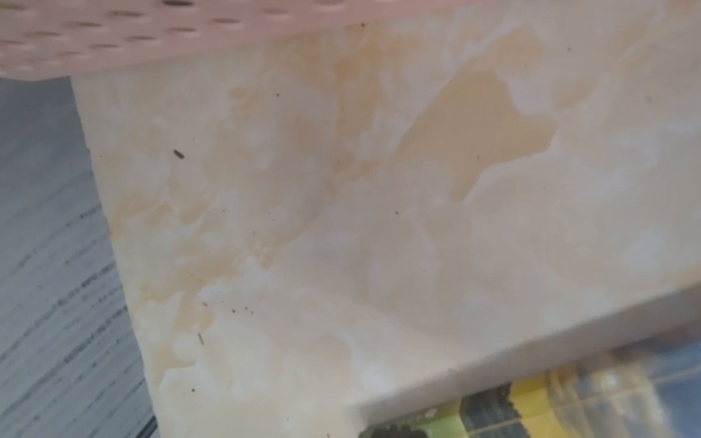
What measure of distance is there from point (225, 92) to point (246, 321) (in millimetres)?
75

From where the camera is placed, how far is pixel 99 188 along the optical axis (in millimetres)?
162

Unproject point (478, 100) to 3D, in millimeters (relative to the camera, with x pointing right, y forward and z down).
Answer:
(34, 98, -29)

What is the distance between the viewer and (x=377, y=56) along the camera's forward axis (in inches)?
4.21

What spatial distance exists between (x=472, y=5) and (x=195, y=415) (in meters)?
0.17

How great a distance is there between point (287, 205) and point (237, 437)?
0.294 feet

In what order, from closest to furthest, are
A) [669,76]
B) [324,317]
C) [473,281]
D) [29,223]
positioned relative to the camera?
[669,76], [473,281], [324,317], [29,223]

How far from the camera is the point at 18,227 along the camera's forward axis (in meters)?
0.19

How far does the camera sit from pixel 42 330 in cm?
18.9

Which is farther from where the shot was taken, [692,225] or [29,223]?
[29,223]

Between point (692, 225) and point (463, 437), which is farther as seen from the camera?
point (463, 437)

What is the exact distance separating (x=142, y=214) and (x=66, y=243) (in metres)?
0.07

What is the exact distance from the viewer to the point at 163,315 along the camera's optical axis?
0.523 feet

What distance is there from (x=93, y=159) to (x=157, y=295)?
0.06 meters

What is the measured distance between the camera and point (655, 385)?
0.299 feet

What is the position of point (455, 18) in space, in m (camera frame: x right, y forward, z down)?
(0.028, 0.096, -0.048)

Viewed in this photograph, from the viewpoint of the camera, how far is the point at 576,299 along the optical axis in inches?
3.79

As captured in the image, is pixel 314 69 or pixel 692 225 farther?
pixel 314 69

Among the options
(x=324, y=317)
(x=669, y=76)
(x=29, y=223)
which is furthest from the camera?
(x=29, y=223)

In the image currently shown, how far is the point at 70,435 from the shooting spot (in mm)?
190

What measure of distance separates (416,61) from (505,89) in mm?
25

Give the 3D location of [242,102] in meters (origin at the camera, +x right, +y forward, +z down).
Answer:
(-0.035, 0.128, -0.035)

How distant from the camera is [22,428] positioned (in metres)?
0.18
